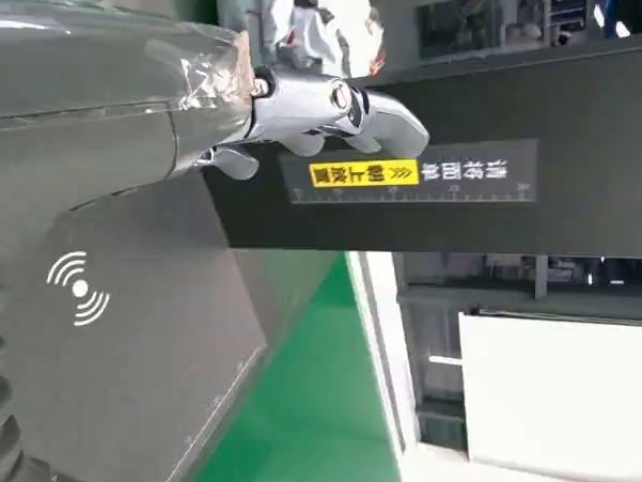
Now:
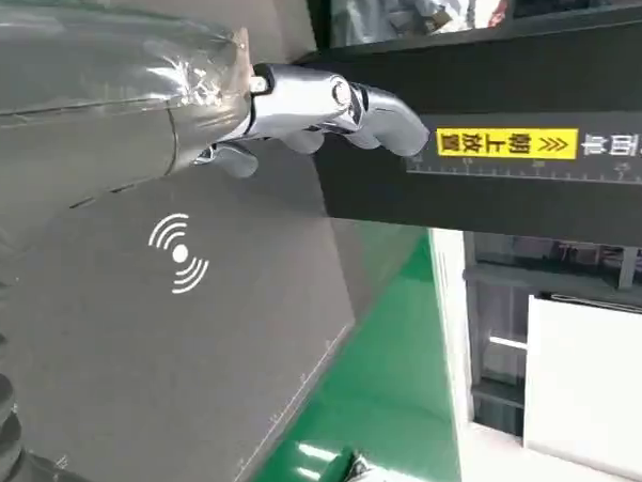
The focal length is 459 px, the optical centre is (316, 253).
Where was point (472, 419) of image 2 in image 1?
[420, 439]
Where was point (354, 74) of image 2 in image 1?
hidden
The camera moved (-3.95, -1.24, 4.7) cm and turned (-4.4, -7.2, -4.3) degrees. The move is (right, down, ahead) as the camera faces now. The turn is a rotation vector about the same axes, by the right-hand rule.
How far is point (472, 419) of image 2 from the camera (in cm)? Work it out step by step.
Same point in image 1: (420, 439)
Lens distortion: small
Corrected for the turn = (420, 439) rotated by (4.4, 7.2, 4.3) degrees = (465, 414)
Shift in x = 465 - 472 = -7 px, too small to triangulate
Depth: about 390.3 cm
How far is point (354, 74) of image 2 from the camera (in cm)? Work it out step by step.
Same point in image 1: hidden, so can't triangulate
Depth: about 35.1 cm
